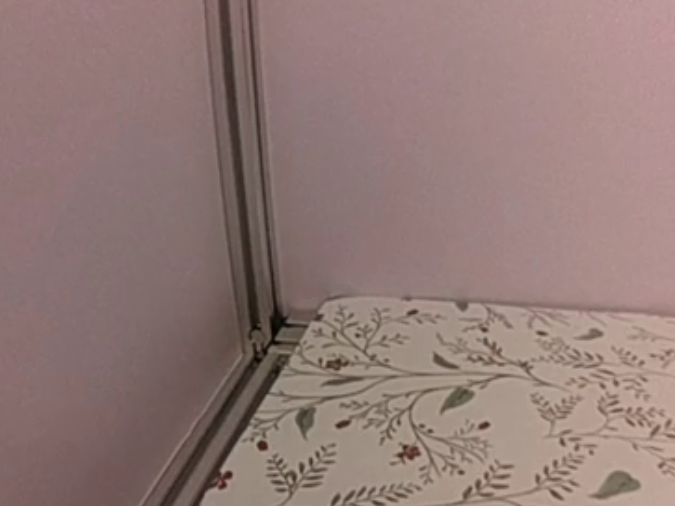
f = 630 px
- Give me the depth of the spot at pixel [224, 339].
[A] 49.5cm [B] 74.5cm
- [A]
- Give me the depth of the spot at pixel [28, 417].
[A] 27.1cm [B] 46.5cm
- [A]
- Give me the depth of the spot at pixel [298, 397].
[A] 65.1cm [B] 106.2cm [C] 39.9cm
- [C]
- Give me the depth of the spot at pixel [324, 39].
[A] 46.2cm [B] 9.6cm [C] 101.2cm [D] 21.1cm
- [A]
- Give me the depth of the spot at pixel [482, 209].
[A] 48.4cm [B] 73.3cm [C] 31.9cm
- [A]
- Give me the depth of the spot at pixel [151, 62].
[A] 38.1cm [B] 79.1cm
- [A]
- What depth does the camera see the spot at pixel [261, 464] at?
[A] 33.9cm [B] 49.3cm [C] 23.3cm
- [A]
